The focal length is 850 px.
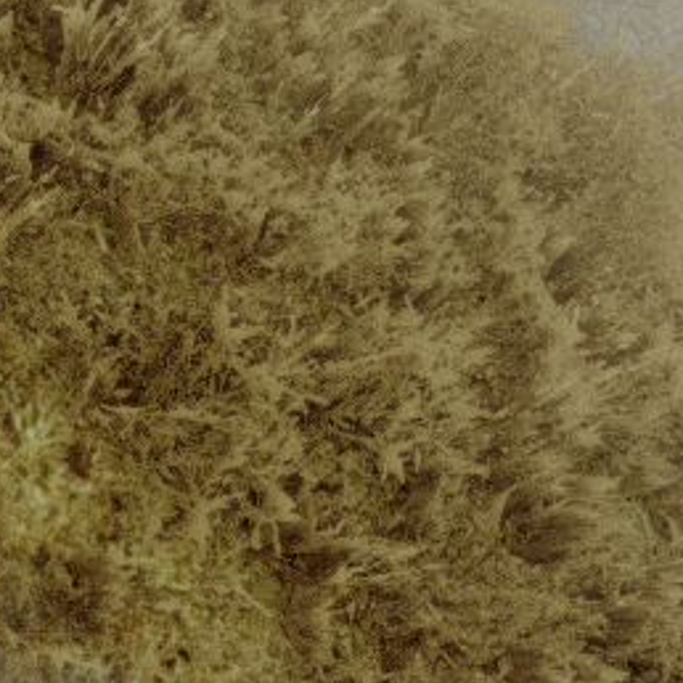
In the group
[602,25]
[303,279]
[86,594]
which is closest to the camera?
[86,594]

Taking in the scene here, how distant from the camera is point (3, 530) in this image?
7.53ft

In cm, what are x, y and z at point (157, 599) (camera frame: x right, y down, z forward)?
(-54, 73, 240)

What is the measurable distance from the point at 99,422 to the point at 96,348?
0.25 meters

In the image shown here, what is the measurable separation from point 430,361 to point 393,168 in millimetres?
1127

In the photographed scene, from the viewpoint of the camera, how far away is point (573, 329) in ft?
12.1

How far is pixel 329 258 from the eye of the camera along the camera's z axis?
2769mm

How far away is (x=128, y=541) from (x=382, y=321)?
1.03m

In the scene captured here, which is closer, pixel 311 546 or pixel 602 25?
pixel 311 546

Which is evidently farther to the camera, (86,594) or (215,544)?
(215,544)

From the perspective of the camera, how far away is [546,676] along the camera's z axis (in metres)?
3.12

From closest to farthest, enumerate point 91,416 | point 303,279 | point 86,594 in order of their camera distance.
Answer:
1. point 86,594
2. point 91,416
3. point 303,279

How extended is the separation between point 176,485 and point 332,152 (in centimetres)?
166

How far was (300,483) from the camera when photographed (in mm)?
2858

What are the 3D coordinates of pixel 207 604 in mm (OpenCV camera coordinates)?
(-432, 803, 2630)

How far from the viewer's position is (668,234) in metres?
3.80

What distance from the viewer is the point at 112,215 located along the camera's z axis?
2.86m

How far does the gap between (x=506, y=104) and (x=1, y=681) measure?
2.83m

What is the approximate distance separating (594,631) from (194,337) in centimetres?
200

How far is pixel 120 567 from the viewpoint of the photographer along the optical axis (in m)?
2.49

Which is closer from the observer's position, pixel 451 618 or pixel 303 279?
pixel 451 618

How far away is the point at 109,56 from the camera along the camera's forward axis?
2.78m

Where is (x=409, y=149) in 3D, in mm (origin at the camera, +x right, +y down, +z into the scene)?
(250, -814, 3625)
